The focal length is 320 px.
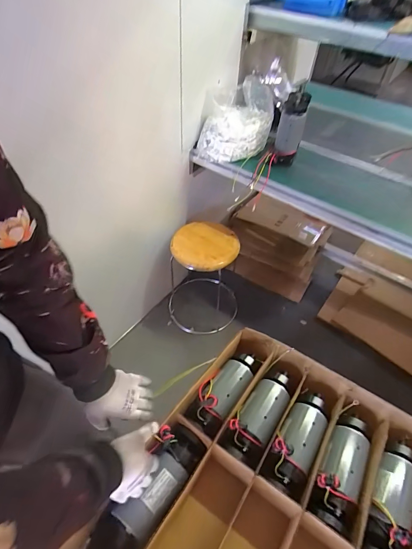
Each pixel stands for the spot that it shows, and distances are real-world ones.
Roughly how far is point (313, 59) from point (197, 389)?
1249mm

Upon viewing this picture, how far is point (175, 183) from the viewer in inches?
48.40

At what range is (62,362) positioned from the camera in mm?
466

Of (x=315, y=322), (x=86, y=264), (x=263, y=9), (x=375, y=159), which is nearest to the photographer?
(x=263, y=9)

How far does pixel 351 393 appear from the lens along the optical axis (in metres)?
0.716

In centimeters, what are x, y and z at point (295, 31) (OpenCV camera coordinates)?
(29.6, -80.9, 106.4)

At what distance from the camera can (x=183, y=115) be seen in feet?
4.572

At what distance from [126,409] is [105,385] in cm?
8.1

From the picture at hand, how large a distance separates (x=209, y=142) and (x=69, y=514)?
109.8cm

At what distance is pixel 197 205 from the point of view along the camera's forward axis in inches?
70.37

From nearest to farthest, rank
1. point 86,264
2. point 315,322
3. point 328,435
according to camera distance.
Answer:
point 328,435
point 86,264
point 315,322

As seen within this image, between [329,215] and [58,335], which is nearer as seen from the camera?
[58,335]

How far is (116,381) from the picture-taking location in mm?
559

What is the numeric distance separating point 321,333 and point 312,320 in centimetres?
7.9

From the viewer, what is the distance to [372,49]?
95.7 centimetres

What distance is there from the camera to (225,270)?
5.857ft

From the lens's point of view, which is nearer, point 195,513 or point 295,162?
point 195,513

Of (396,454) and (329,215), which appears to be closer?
(396,454)

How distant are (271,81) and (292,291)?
0.958 meters

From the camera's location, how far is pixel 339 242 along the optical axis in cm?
178.2

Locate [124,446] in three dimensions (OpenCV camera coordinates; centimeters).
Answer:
(-12.4, 26.3, 48.9)

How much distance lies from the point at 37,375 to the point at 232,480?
426mm

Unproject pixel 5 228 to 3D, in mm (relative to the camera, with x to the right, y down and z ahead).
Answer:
(-197, -46, 314)
